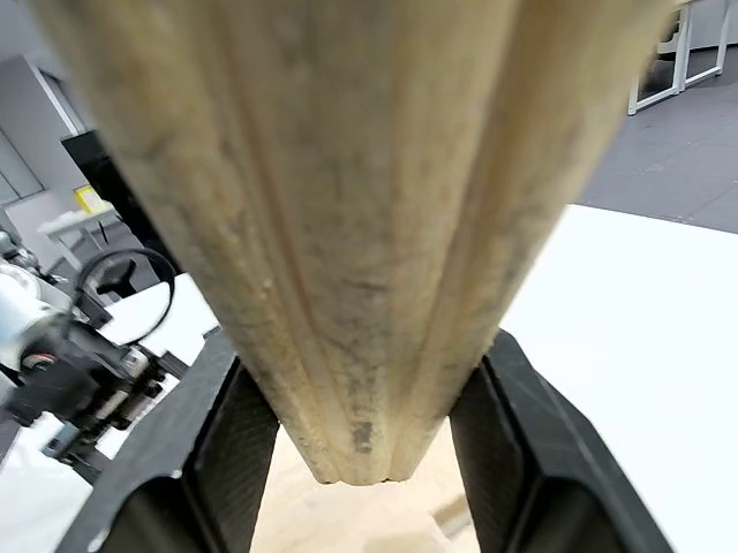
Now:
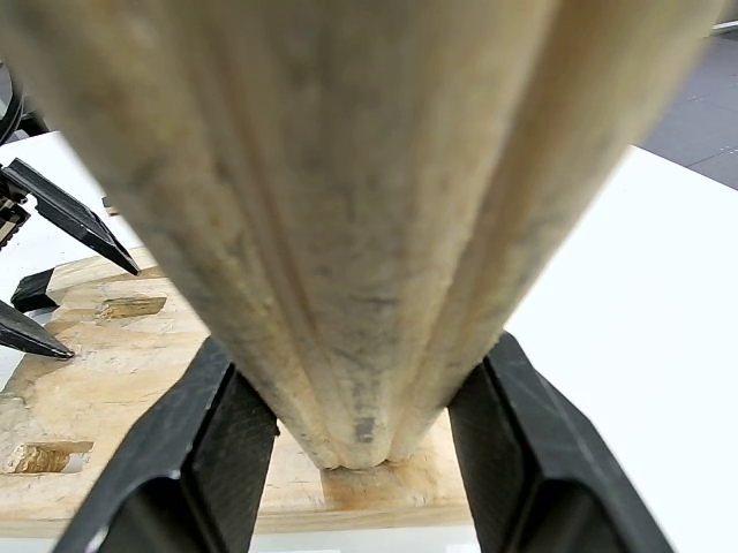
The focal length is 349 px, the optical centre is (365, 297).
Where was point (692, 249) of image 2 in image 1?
[687, 334]
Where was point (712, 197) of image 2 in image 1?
[694, 289]
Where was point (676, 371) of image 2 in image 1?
[696, 436]
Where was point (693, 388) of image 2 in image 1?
[712, 448]
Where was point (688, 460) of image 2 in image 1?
[719, 506]
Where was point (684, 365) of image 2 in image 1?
[701, 431]
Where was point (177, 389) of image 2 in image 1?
on the gripper
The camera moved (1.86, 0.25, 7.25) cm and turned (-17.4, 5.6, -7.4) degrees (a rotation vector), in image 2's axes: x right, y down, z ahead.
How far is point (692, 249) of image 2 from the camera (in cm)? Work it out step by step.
In image 1: (687, 334)
Lens distortion: small
With the camera's turn undone = (687, 334) rotated by (17.4, -5.6, 7.4) degrees = (628, 265)
Parallax in x = 628 − 692 = -64 px
Pixels from centre = 628 − 365 = 263 px
Depth = (focal length × move right − pixels from centre × move ahead) / parallax = (349 × 1.86 − 263 × 7.25) / (-64) = (649.14 − 1906.75) / (-64) = -1257.61 / (-64) = 19.7 cm
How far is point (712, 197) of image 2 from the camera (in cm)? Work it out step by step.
In image 1: (694, 289)
Lens distortion: small
With the camera's turn undone = (694, 289) rotated by (17.4, -5.6, 7.4) degrees = (650, 224)
Parallax in x = 650 − 712 = -62 px
Pixels from centre = 650 − 365 = 285 px
Depth = (focal length × move right − pixels from centre × move ahead) / parallax = (349 × 1.86 − 285 × 7.25) / (-62) = (649.14 − 2066.25) / (-62) = -1417.11 / (-62) = 22.9 cm
